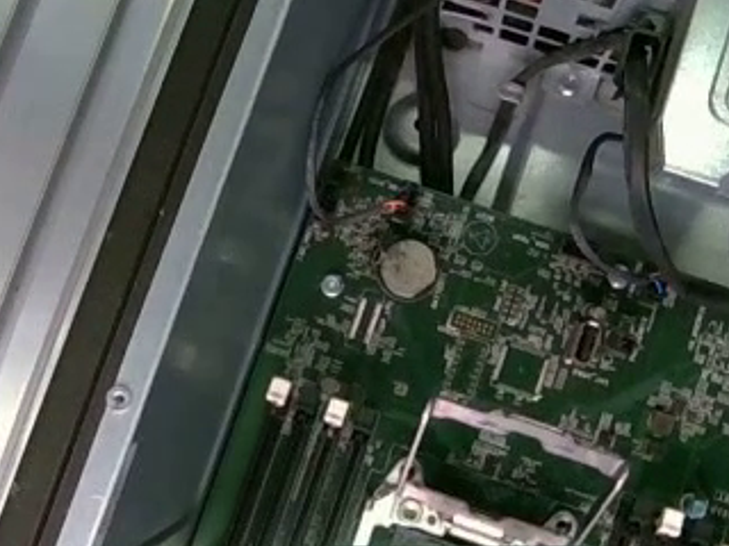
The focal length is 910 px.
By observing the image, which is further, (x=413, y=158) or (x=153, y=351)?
(x=413, y=158)

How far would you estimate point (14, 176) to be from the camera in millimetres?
360

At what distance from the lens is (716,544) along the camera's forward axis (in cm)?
29.5

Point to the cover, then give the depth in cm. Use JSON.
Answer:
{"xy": [495, 460], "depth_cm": 31.2}

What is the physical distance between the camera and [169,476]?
260mm

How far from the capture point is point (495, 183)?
337 mm

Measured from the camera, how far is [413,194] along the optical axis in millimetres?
307

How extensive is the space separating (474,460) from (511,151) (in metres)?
0.115

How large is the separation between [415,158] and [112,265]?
0.185 metres

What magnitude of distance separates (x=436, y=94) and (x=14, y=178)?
0.559 ft

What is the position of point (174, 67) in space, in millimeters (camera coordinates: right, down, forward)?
(-37, -40, 177)

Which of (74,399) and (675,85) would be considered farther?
(675,85)

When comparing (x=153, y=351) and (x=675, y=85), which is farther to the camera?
(x=675, y=85)

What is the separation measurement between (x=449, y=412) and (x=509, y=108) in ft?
0.381

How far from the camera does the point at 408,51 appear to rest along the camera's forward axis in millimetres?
345

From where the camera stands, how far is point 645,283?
313 millimetres

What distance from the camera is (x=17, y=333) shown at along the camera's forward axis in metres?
0.355

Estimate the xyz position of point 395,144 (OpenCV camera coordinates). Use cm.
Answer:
(1.2, -4.9, 34.2)
